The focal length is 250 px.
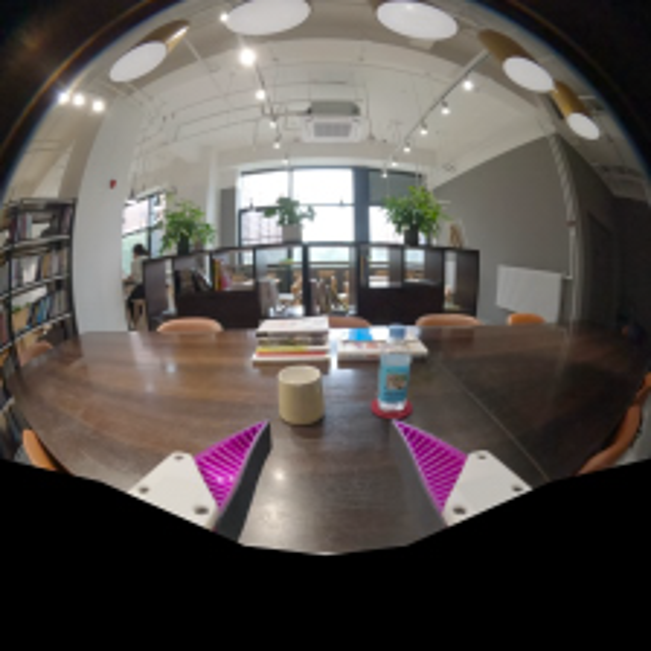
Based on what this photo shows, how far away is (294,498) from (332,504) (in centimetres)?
5.1

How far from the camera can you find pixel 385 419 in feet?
1.513

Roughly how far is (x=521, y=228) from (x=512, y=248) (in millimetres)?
420

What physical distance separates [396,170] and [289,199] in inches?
215.86

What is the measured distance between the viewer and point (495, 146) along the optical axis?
2804 mm

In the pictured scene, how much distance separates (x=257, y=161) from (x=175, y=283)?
4967mm

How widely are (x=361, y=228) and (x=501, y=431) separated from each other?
6454mm

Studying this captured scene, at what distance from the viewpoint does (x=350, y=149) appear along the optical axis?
200.51 inches

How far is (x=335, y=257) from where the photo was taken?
20.085ft

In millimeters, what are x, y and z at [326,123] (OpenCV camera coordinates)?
(10, -2919, 2813)

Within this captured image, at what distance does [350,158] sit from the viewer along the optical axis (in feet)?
17.020

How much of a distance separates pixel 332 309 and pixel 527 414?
1.752m

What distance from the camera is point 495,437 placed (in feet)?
1.164

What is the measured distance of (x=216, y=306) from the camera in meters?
1.902

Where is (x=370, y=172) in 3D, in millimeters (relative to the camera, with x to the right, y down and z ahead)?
(1178, -4036, 5823)

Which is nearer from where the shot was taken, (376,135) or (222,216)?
(376,135)

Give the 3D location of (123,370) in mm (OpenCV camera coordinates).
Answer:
(-693, 157, 646)

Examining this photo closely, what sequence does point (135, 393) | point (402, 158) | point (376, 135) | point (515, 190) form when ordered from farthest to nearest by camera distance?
point (402, 158) > point (376, 135) > point (515, 190) > point (135, 393)

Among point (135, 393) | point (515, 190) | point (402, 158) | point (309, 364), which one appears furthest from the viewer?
point (402, 158)

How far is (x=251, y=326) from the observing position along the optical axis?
1.965m

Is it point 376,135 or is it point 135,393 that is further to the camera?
point 376,135

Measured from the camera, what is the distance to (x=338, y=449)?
38.6cm
